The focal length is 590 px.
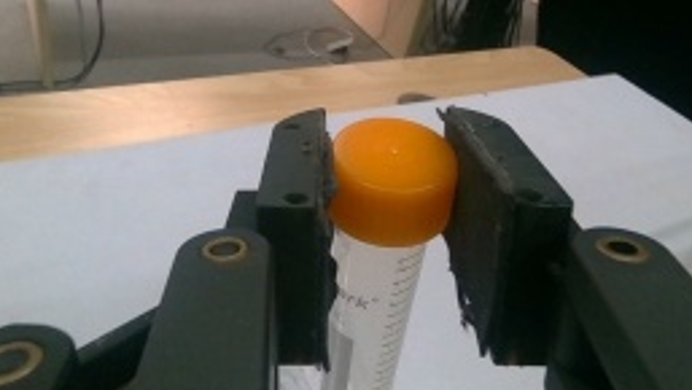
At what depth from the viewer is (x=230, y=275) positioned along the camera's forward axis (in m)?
0.068

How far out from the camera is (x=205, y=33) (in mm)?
1954

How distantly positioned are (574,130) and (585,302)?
481mm

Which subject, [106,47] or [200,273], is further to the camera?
[106,47]

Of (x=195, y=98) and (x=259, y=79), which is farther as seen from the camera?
(x=259, y=79)

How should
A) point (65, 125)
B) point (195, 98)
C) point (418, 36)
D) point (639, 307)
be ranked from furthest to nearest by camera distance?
point (418, 36) > point (195, 98) > point (65, 125) > point (639, 307)

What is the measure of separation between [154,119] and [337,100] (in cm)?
15.8

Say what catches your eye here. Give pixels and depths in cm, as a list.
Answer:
- orange-capped tube [389, 219]: 9.8 cm

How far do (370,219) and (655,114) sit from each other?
56.9 cm

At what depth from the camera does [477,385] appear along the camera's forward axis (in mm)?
296

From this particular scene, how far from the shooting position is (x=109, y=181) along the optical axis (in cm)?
34.3

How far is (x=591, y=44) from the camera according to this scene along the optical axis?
136.9 centimetres

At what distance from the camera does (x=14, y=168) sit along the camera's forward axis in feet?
1.099

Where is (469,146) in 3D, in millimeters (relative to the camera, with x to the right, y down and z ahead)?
(21, -8, 98)

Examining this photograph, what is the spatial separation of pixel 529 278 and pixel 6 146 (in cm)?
38.4

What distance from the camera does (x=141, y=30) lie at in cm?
187.0

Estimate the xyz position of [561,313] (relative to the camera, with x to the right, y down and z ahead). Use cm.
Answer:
(2.8, 1.6, 8.0)

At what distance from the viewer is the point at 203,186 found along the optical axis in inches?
14.12
